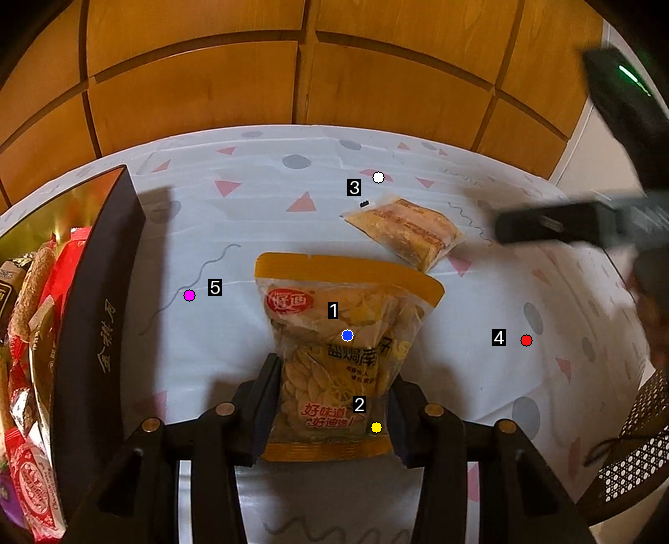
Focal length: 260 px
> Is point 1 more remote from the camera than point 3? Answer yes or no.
no
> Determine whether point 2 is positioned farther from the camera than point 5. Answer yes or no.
no
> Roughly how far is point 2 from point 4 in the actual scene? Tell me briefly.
About 6.0in.
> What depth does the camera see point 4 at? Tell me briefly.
Its depth is about 6.2in.
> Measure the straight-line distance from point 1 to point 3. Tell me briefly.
Approximately 8.8in.
